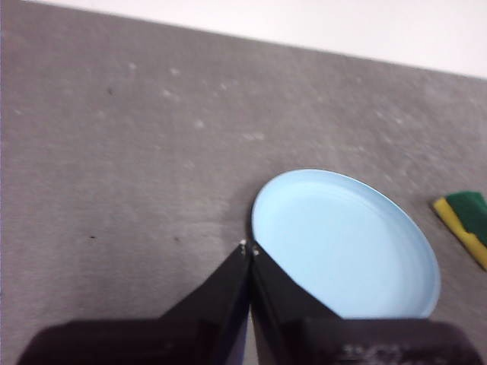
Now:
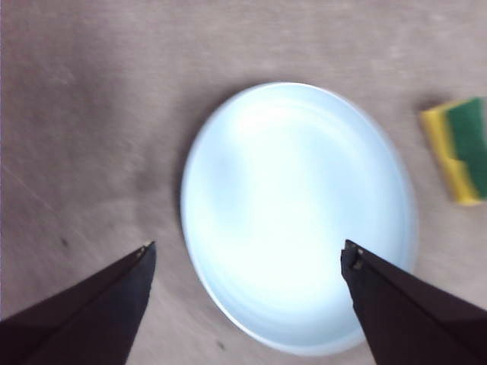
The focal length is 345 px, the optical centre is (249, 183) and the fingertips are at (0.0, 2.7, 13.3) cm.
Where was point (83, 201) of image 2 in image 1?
[189, 220]
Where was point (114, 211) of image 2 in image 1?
[208, 227]
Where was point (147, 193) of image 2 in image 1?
[228, 222]
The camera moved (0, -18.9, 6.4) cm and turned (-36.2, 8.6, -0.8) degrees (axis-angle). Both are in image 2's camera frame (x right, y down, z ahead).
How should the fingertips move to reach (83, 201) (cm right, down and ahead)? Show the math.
Same point in image 1: (189, 220)
Lens distortion: small
With the camera's turn undone = (189, 220) rotated by (36.2, -8.6, 0.8) degrees = (119, -23)
Shift in y = -23 - 201 = -224 px
Pixels from centre = -23 - 183 = -206 px
Depth = (focal length * move down - pixels from centre * move ahead) / shift = (345 * (-18.9) - (-206) * 6.4) / (-224) = (-6520.5 - (-1318.4)) / (-224) = -5202.1 / (-224) = 23.2 cm
Right of the camera = (x - centre x) * depth / focal length = (83 - 249) * 23.2 / 345 = -11.2 cm
Down from the camera = (y - centre y) * depth / focal length = (201 - 183) * 23.2 / 345 = 1.2 cm
Offset = (right, down, depth) - fingertips = (-11.2, 1.2, 23.2) - (0.0, 2.7, 13.3) = (-11.2, -1.5, 9.9) cm
Between the fingers? no
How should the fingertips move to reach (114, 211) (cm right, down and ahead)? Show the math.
Same point in image 1: (208, 227)
Lens distortion: small
With the camera's turn undone = (208, 227) rotated by (36.2, -8.6, 0.8) degrees = (144, -12)
Shift in y = -12 - 211 = -223 px
Pixels from centre = -12 - 183 = -195 px
Depth = (focal length * move down - pixels from centre * move ahead) / shift = (345 * (-18.9) - (-195) * 6.4) / (-223) = (-6520.5 - (-1248)) / (-223) = -5272.5 / (-223) = 23.6 cm
Right of the camera = (x - centre x) * depth / focal length = (114 - 249) * 23.6 / 345 = -9.2 cm
Down from the camera = (y - centre y) * depth / focal length = (211 - 183) * 23.6 / 345 = 1.9 cm
Offset = (right, down, depth) - fingertips = (-9.2, 1.9, 23.6) - (0.0, 2.7, 13.3) = (-9.2, -0.8, 10.3) cm
Between the fingers? no
